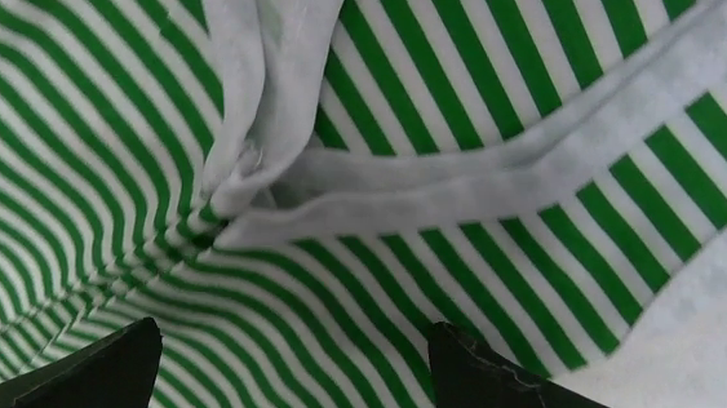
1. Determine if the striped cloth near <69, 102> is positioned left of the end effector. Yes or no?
yes
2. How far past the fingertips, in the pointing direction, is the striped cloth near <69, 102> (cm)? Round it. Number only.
5
